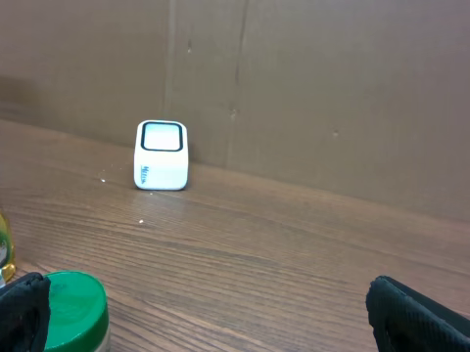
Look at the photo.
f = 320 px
The left/right displacement of the green cap near (78, 318) relative to the tool tip is 9.0 centimetres to the left.
In the camera picture, the vertical way to aim at the green cap near (78, 318) is down.
Along the camera's viewing axis, the green cap near (78, 318) is 20.5 centimetres out.
